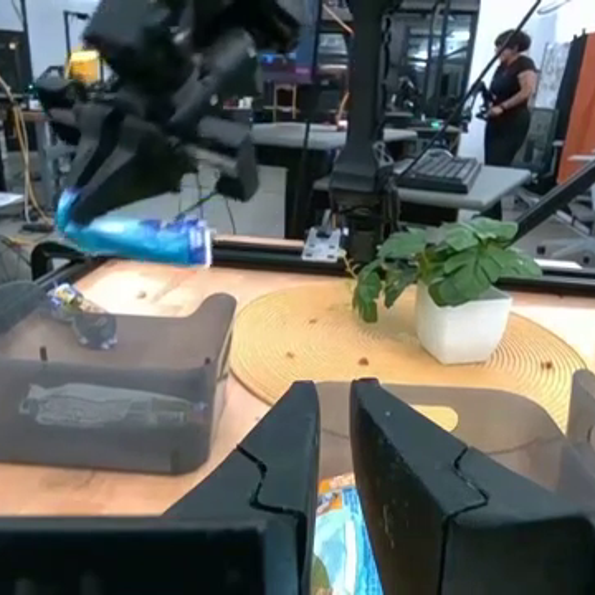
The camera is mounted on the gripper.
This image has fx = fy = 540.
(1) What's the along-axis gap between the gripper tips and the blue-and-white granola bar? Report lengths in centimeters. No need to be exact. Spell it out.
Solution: twenty-three centimetres
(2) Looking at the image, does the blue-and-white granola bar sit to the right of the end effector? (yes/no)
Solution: no
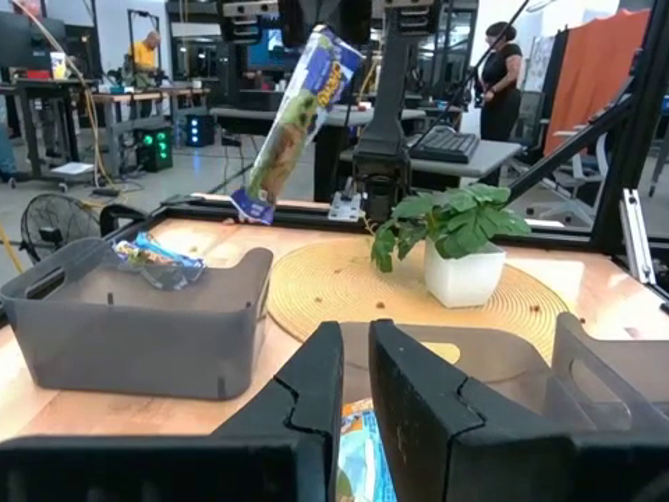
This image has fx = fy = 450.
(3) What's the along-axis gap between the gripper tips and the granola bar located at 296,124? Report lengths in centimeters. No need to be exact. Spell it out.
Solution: twenty-two centimetres
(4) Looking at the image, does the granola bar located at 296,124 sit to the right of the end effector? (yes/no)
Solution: no
